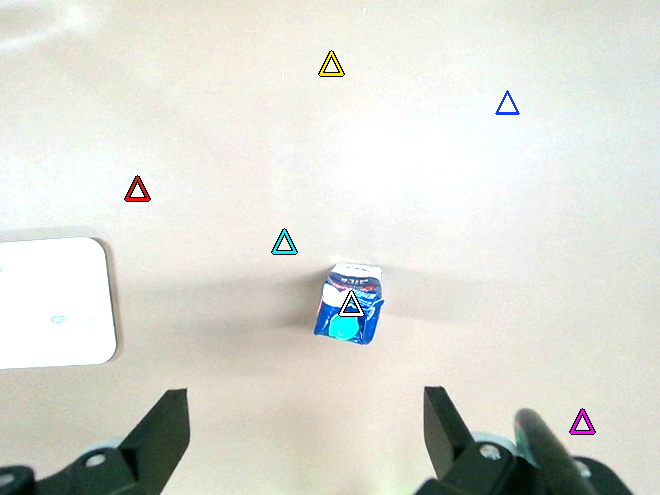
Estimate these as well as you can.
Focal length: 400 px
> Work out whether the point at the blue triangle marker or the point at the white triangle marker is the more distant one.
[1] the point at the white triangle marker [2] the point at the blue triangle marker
2
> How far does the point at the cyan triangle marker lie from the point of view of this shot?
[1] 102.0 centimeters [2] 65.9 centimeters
2
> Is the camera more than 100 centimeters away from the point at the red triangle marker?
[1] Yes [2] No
2
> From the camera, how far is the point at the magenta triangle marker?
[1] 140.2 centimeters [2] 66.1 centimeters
2
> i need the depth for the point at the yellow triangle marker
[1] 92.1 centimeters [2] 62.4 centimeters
2
